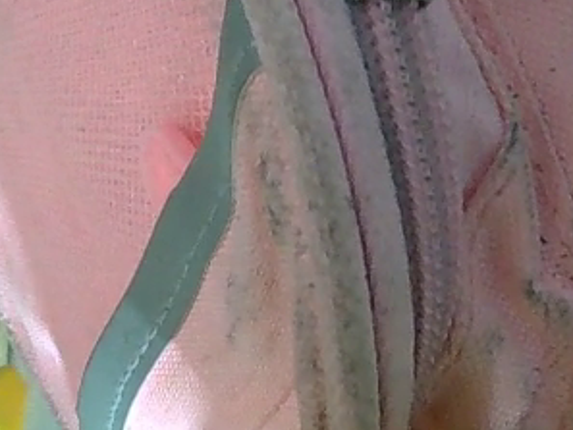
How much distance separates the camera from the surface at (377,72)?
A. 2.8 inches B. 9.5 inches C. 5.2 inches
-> A
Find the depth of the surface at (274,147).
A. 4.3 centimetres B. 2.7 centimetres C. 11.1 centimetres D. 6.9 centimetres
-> D
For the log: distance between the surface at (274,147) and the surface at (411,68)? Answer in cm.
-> 1.6 centimetres
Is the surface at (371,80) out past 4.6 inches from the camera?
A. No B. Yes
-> A
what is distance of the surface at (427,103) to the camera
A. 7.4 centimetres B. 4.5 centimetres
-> A
